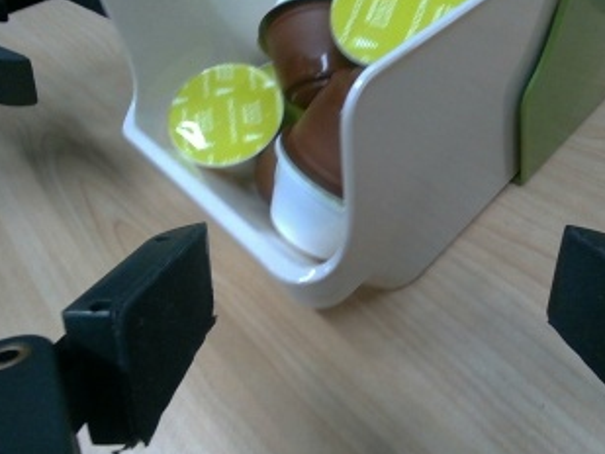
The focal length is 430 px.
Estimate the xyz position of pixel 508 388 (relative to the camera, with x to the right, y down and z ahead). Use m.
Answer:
(0.074, 0.058, 0.147)

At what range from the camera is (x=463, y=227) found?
18.7cm

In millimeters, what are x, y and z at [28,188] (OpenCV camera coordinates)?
(-162, -23, 266)

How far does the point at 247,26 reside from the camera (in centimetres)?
20.7

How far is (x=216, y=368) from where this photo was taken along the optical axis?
0.172 metres

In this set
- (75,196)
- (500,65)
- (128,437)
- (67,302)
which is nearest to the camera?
(128,437)

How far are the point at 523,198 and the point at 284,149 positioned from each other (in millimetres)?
131

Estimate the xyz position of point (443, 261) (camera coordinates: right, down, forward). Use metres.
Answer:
(0.063, 0.015, 0.186)

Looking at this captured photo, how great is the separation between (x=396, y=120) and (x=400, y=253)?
6.3 centimetres

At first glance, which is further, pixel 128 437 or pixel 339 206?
pixel 339 206

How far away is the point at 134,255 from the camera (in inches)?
3.11

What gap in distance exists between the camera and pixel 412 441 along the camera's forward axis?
0.142m

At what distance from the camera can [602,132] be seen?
0.729 ft

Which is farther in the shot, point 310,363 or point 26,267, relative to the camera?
point 26,267

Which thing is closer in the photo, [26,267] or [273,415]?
[273,415]

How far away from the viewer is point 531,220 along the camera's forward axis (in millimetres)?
192

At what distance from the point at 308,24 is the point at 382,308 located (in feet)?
0.375

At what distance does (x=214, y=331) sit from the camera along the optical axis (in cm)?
18.3

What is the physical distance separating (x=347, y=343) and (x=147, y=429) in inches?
4.29

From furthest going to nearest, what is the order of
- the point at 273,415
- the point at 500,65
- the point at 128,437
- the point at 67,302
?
the point at 67,302 > the point at 273,415 > the point at 500,65 > the point at 128,437

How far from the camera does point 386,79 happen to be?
92 millimetres

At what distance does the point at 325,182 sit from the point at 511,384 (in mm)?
100

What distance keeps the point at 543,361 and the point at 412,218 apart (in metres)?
0.075
